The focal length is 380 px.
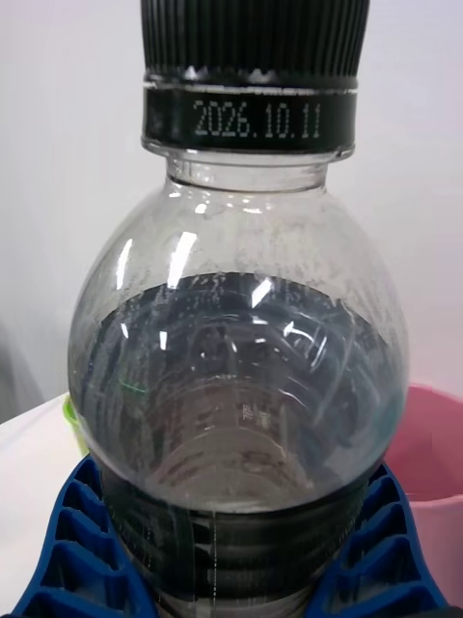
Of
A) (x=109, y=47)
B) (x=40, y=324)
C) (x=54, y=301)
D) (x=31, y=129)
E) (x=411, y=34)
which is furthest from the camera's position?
(x=40, y=324)

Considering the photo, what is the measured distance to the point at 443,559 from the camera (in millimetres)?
269

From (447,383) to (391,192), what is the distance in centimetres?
19.1

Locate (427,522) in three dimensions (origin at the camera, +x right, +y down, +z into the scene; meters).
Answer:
(0.136, 0.143, 0.254)

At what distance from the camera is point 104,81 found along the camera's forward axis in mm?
562

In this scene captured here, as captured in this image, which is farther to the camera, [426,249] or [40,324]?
[40,324]

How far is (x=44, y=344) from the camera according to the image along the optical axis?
1.12 m

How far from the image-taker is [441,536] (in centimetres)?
26.0

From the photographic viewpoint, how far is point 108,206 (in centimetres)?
65.9

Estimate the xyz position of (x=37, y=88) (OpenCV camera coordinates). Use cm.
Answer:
(-35.2, -41.4, 69.3)

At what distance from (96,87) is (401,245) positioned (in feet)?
1.68

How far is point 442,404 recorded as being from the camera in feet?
1.16

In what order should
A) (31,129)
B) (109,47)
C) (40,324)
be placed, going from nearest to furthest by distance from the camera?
(109,47) < (31,129) < (40,324)

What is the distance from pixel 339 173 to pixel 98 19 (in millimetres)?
431

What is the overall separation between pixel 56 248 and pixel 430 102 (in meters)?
0.80

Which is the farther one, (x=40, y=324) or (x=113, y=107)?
(x=40, y=324)

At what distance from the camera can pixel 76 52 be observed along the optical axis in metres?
0.58

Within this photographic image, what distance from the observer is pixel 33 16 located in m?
0.63

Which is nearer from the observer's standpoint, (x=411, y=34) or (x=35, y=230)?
(x=411, y=34)

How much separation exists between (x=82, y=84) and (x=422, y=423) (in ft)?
2.21

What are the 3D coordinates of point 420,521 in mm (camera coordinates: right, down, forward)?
(130, 142, 253)

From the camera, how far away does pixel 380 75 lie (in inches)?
12.44

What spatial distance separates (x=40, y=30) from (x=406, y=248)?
69.1 cm
